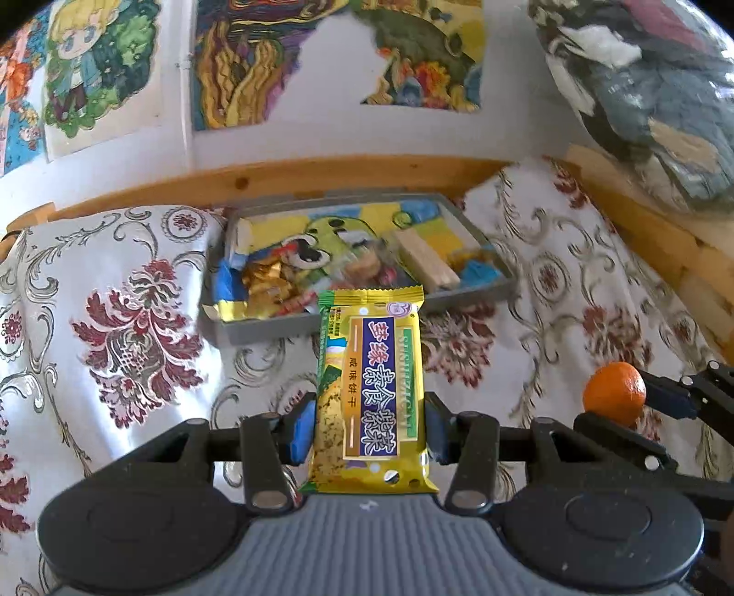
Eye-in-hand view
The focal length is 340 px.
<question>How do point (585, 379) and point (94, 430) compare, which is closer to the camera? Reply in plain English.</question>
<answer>The nearer one is point (94, 430).</answer>
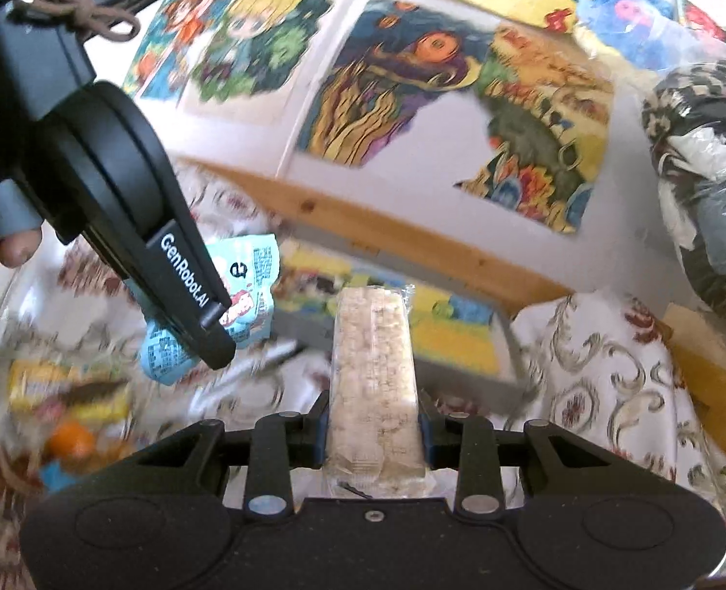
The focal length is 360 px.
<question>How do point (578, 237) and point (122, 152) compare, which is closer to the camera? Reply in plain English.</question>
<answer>The nearer one is point (122, 152).</answer>
